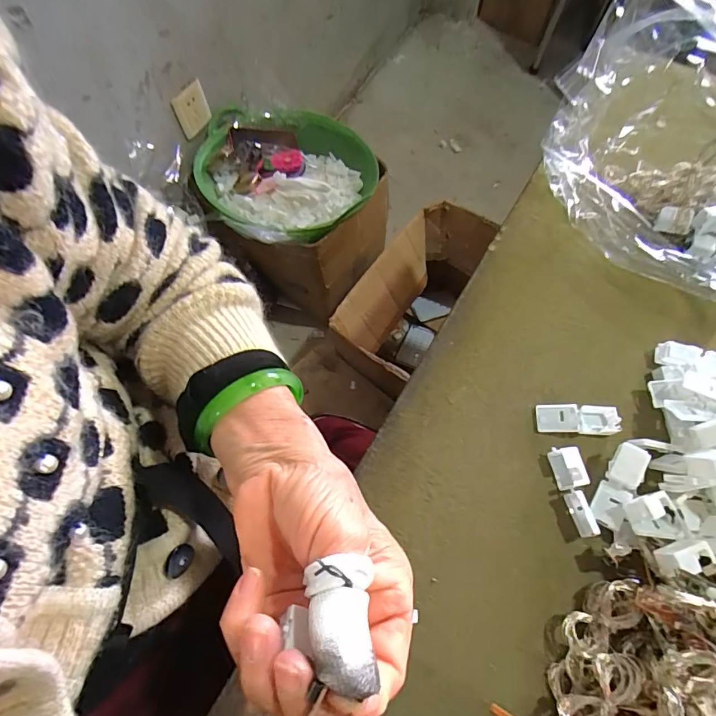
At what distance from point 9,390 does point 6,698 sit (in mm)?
130

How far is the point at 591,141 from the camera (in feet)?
1.249

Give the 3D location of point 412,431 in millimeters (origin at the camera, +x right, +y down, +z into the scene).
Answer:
(39, 52, 301)

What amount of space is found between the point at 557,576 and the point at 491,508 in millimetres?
55

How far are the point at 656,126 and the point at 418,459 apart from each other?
38.7 centimetres

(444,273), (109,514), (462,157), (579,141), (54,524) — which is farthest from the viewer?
(462,157)

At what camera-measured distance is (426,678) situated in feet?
0.799

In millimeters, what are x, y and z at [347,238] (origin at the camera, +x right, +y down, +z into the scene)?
(-21, -263, 928)

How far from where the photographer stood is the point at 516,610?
0.256m

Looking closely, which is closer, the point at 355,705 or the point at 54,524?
the point at 355,705

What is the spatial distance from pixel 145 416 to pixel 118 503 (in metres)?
0.105

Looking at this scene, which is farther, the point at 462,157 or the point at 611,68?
the point at 462,157

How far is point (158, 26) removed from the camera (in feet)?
2.498

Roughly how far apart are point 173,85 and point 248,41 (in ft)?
0.748

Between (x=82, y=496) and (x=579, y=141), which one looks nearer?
(x=82, y=496)

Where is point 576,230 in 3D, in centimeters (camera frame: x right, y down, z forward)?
(19.7, -11.4, 37.5)

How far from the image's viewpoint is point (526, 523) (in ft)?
0.906

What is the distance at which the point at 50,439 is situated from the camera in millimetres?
184

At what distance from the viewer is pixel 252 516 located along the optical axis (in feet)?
0.676

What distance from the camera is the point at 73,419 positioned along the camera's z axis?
0.653 feet

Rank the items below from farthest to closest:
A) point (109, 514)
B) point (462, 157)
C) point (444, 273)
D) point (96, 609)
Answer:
point (462, 157), point (444, 273), point (109, 514), point (96, 609)

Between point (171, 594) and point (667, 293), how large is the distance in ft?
1.428

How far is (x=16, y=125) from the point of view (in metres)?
0.167
